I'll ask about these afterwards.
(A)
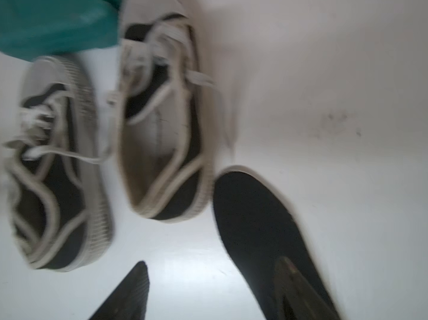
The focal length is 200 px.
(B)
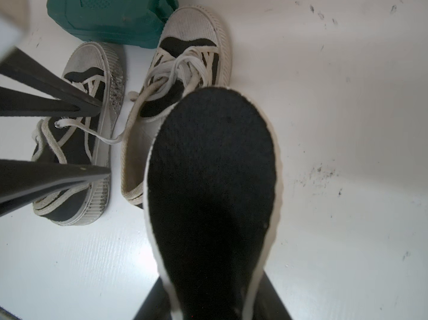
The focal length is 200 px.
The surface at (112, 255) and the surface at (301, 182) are 26.6 cm apart.
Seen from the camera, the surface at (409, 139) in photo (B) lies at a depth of 21.3 cm.
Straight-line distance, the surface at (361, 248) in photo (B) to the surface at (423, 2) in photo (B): 25.4 cm.
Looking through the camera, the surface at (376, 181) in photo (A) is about 20.9 cm away.
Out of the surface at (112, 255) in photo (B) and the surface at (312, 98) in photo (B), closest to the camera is the surface at (312, 98) in photo (B).
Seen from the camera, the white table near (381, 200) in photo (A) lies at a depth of 20.7 cm.
